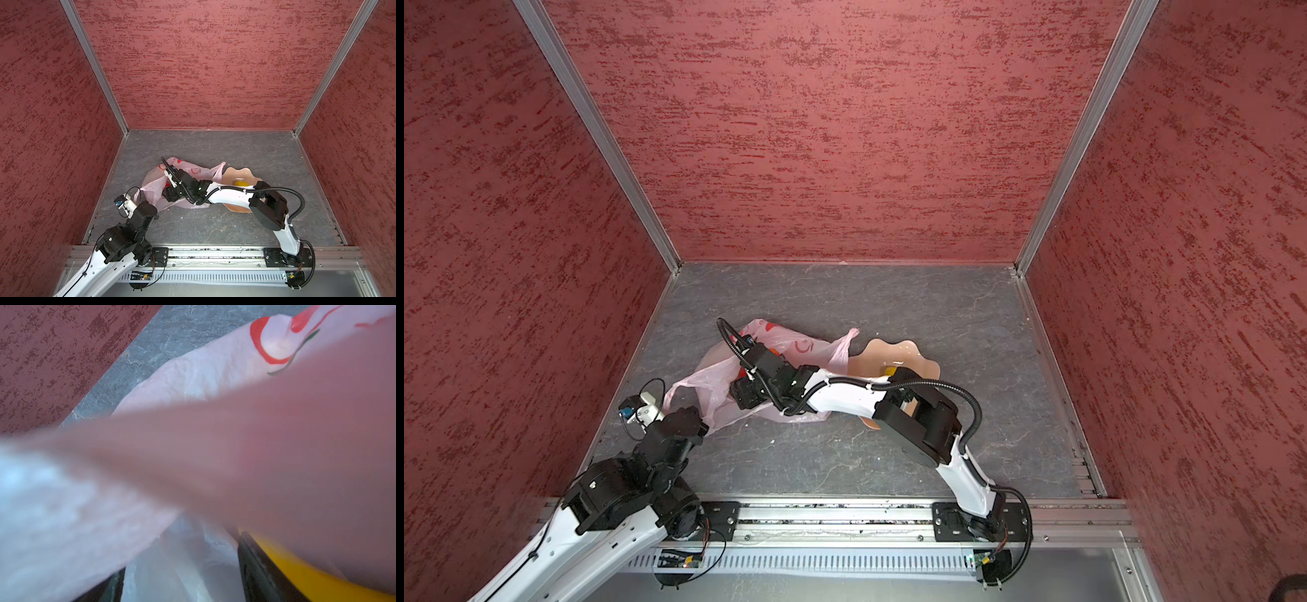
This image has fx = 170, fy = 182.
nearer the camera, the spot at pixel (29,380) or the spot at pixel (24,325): the spot at pixel (24,325)
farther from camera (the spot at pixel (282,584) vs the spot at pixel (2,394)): the spot at pixel (2,394)
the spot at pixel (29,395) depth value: 289 millimeters
